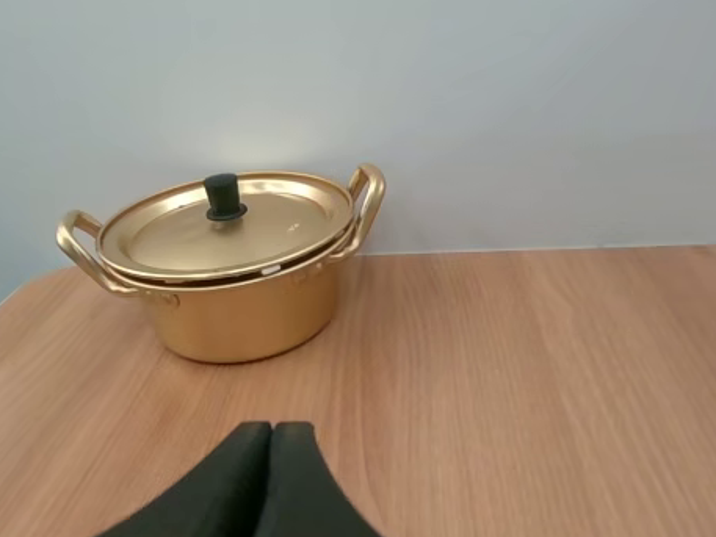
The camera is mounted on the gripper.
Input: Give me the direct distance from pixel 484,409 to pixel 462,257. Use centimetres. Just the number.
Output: 18.0
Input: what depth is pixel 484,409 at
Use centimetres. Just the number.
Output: 32.6
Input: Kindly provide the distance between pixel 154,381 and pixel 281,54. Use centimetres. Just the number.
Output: 24.1
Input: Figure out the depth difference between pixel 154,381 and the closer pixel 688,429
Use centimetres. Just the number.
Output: 7.1
